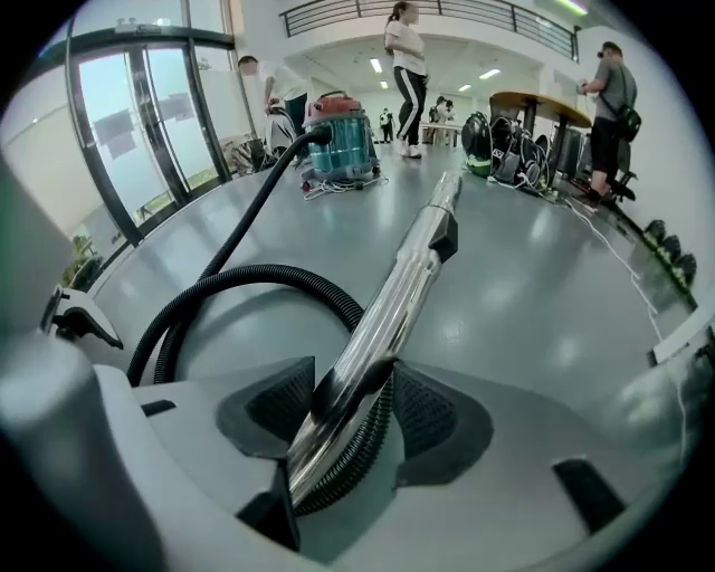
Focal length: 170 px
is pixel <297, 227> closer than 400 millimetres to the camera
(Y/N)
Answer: N
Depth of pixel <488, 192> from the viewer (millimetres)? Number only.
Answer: 653
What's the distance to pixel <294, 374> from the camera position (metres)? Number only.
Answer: 0.075
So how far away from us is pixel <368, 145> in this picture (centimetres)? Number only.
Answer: 73.7
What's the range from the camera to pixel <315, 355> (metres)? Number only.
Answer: 0.238
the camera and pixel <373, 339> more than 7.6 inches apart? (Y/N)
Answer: N
